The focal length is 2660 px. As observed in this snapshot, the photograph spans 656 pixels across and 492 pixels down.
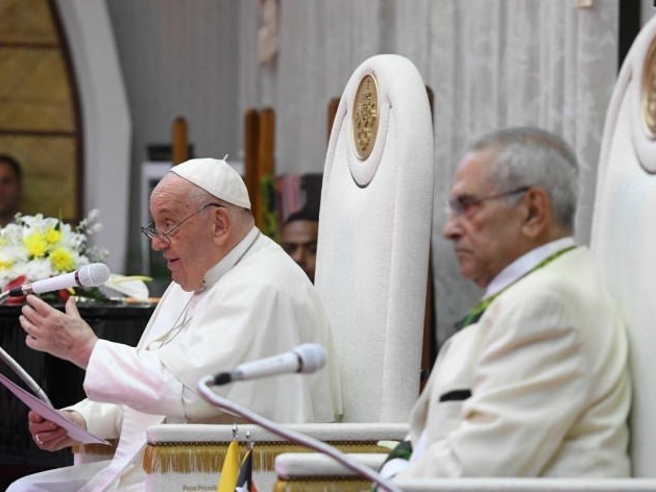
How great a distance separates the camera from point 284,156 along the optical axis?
21314mm

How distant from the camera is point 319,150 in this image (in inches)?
727

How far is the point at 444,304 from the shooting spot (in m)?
12.7

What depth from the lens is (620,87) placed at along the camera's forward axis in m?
5.58

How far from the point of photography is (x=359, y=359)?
7164 mm

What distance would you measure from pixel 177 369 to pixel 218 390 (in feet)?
0.42

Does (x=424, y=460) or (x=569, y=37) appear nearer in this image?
(x=424, y=460)

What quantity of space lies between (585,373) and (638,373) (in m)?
0.33

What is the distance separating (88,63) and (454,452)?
18.7m

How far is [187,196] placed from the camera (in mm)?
7447

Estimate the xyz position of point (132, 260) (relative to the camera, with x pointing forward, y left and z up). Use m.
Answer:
(21.04, 1.54, -0.11)

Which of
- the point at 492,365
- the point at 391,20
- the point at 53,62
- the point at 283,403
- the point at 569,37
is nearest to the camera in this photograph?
the point at 492,365

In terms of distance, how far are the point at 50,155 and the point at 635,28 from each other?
1494 cm

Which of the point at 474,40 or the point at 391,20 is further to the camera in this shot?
the point at 391,20

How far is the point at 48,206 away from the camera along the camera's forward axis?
22.9 meters

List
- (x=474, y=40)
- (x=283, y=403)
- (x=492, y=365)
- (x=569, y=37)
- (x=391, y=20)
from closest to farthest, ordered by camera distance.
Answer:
(x=492, y=365), (x=283, y=403), (x=569, y=37), (x=474, y=40), (x=391, y=20)

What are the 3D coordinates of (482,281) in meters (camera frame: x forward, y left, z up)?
(5.11, -0.30, -0.07)

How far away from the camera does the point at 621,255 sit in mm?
5306

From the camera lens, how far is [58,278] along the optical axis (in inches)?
256

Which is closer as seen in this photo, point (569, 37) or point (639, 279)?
point (639, 279)

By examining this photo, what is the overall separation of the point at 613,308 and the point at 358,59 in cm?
1101

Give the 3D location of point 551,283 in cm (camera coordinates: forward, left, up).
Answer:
(472, -40, -7)

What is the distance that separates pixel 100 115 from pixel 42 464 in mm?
13991
